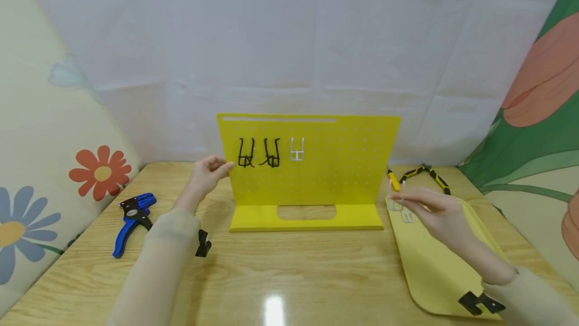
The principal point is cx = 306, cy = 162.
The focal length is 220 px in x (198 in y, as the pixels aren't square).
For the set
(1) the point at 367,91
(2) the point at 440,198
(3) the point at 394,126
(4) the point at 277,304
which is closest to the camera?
(2) the point at 440,198

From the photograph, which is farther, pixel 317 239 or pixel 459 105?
pixel 459 105

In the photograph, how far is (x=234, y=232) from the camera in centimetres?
49.5

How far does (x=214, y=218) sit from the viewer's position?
52.1 centimetres

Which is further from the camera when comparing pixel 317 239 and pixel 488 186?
pixel 488 186

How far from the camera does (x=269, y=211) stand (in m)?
0.550

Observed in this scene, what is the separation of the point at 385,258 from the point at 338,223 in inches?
5.03

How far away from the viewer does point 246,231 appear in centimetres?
50.0

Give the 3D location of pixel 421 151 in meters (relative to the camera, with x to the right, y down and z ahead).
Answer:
(0.362, -0.040, 0.691)

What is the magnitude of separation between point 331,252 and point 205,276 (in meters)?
0.250

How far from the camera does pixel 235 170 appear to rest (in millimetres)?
488

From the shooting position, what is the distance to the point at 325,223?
1.742ft

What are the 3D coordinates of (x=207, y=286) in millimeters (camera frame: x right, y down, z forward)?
(-180, 246, 400)

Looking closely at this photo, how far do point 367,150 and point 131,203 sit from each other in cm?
57.4

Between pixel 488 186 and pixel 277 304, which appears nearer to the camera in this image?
pixel 277 304

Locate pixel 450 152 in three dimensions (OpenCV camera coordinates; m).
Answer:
(0.448, -0.039, 0.686)

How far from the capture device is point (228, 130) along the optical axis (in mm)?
433

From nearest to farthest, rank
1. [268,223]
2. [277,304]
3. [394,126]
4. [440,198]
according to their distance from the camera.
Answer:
1. [440,198]
2. [277,304]
3. [394,126]
4. [268,223]

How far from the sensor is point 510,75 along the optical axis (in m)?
0.549

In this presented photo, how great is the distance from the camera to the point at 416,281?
16.92 inches

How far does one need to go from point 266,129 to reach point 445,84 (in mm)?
482

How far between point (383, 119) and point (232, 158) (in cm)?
33.1

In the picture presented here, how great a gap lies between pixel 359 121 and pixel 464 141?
0.420 metres
